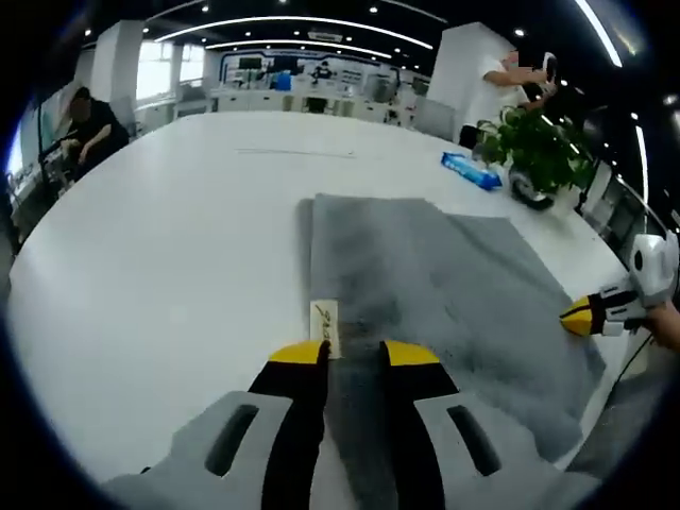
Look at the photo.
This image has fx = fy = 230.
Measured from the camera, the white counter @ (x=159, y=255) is 0.15 meters away.
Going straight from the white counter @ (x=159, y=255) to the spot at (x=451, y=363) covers 0.25 meters.
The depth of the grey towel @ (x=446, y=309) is 0.15 meters.
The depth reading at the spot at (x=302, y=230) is 0.22 meters.
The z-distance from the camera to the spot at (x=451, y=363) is 0.12 meters.
